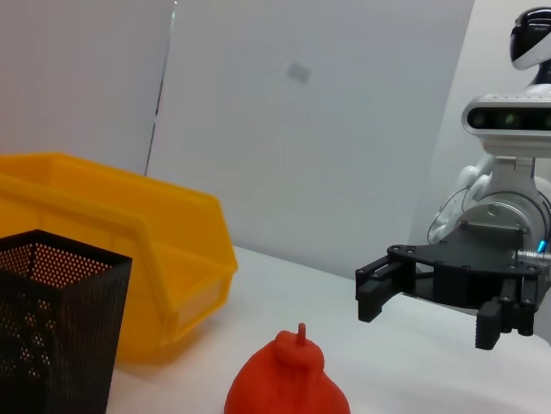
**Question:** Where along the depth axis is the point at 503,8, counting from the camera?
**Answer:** It's about 2.334 meters away.

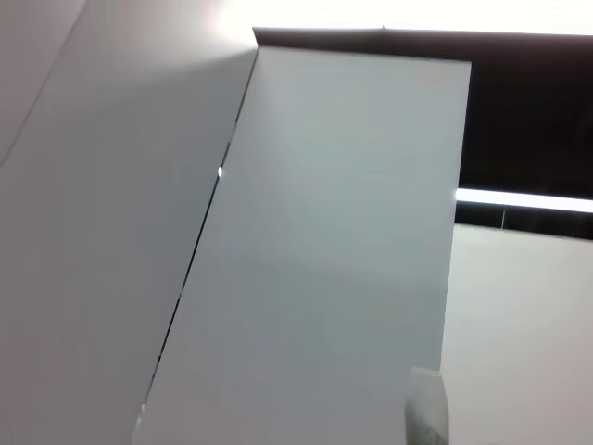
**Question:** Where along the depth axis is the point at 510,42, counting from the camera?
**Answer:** It's about 3.280 meters away.

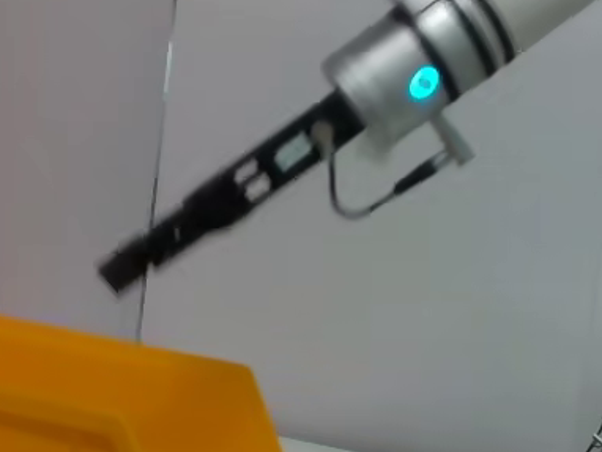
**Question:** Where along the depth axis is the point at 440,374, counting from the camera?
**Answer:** It's about 0.812 meters away.

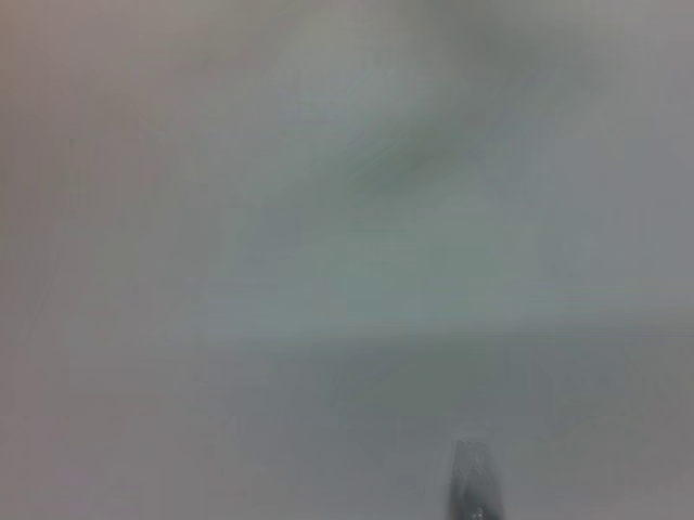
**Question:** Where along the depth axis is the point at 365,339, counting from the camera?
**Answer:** It's about 0.206 meters away.

